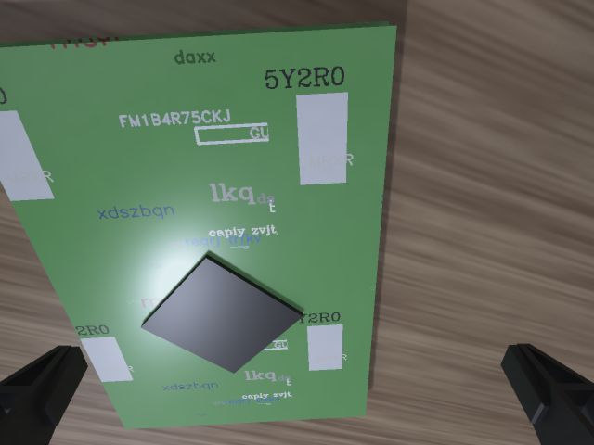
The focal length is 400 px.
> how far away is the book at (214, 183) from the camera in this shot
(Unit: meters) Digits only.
0.163
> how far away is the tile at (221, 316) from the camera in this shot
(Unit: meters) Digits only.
0.201
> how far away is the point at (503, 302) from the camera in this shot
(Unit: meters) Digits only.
0.223
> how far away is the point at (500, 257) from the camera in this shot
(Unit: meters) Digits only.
0.205
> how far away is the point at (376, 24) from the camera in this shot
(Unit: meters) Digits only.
0.144
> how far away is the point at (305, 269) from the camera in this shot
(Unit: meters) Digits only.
0.189
